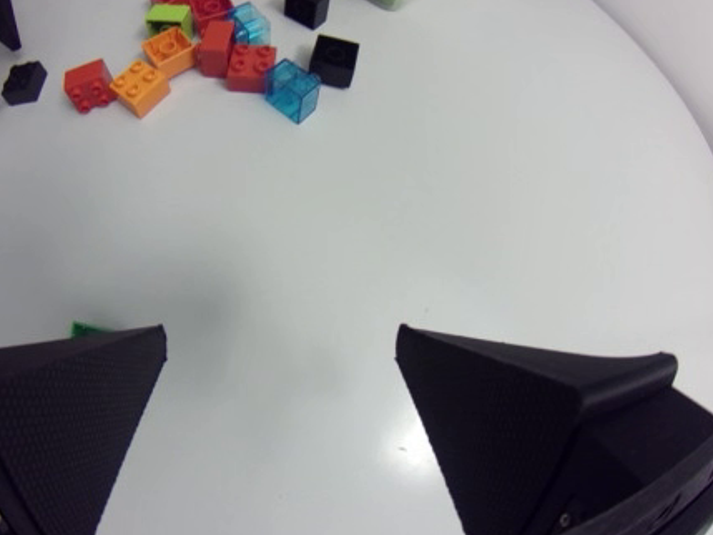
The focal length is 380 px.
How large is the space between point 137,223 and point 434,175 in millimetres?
202

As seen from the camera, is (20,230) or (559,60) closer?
(20,230)

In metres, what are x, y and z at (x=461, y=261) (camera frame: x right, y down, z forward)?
(0.071, -0.003, 0.249)

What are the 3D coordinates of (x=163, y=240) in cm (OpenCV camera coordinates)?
(-11.6, -1.6, 20.8)

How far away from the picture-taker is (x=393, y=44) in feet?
0.916

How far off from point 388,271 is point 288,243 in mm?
64

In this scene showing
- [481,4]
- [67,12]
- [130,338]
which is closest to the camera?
[130,338]

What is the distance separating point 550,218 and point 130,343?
296mm

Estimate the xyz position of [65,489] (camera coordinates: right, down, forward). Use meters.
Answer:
(-0.050, 0.043, 0.045)

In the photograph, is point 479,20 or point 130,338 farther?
point 479,20

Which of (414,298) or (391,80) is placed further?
(391,80)

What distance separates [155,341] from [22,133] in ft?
0.843

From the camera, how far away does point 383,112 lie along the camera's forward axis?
0.854 ft

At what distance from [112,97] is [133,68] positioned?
2.9 centimetres

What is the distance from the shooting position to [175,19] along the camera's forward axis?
0.207m

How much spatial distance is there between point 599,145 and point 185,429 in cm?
42.8

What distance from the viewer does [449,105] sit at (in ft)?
0.906

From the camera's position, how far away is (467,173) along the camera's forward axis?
0.265 meters

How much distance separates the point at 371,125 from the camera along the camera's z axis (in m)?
0.255

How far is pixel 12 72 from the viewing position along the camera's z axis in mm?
180

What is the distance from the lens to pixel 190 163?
22.1 cm

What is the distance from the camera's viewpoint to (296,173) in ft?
0.772

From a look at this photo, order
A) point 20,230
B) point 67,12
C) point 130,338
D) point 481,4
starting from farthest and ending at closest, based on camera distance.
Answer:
point 481,4
point 67,12
point 20,230
point 130,338
